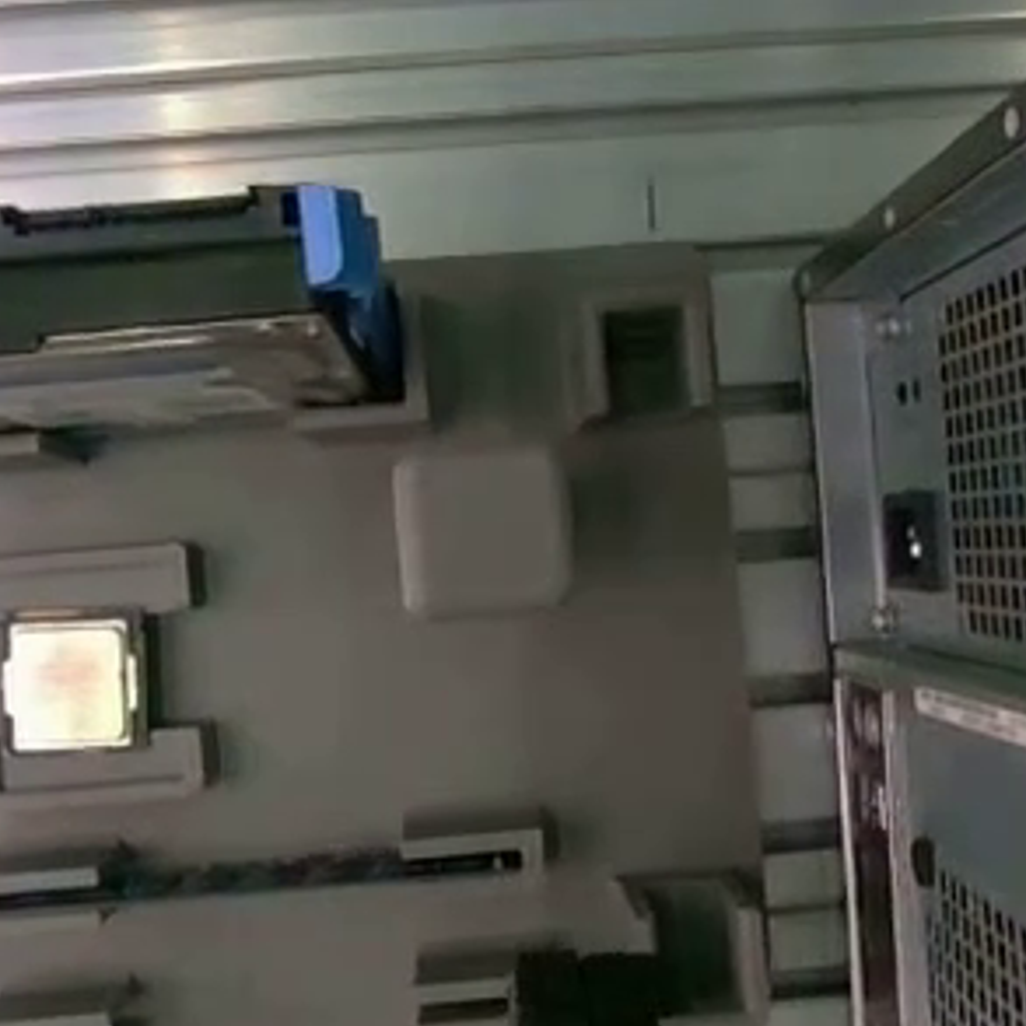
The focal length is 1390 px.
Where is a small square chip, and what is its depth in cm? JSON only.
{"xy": [75, 684], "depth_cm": 35.4}
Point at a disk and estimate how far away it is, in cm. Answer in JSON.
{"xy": [15, 320], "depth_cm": 22.3}
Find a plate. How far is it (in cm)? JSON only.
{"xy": [435, 712], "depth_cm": 36.8}
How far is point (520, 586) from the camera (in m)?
0.23
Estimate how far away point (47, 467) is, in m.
0.36
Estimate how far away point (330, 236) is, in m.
0.21
